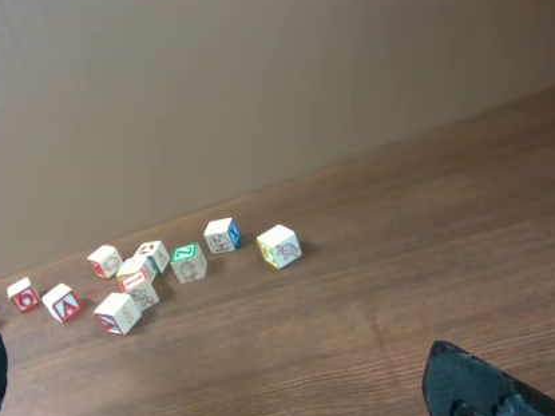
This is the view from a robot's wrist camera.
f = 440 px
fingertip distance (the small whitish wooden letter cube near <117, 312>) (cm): 36.6
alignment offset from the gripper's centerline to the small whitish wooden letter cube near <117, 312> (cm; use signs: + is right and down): -10.1, 21.2
